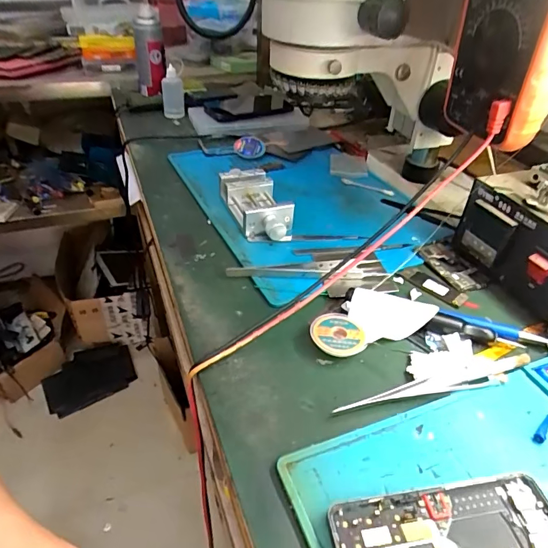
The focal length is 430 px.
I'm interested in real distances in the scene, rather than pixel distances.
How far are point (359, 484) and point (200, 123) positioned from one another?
0.625m

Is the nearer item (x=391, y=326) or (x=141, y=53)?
(x=391, y=326)

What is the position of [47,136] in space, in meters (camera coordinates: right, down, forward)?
(-0.626, -0.380, 1.177)

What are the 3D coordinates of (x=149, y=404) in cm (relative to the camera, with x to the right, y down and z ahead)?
(-34.6, 36.2, 117.9)

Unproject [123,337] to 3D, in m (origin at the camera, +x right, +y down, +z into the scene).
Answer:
(-0.462, 0.197, 1.311)

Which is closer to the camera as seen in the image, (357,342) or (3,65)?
(357,342)

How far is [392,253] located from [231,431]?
0.264 m

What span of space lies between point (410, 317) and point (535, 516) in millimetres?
162

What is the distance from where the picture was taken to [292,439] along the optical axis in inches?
11.00

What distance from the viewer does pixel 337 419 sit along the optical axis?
0.293 metres

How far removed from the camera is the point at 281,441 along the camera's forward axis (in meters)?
0.278

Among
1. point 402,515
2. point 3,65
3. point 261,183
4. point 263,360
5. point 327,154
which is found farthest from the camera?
point 3,65

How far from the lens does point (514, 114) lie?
1.025ft

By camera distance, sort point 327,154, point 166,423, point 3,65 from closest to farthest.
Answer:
point 327,154, point 3,65, point 166,423

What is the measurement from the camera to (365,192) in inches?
21.91

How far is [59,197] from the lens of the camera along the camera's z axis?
3.207ft

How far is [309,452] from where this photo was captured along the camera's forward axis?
27.0 cm

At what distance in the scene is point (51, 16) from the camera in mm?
951

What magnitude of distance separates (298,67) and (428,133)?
161 mm

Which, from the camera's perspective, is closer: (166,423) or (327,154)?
(327,154)

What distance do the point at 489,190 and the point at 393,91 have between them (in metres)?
0.160

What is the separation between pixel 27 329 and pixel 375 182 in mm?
1057

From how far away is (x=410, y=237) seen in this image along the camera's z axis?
47.1 centimetres
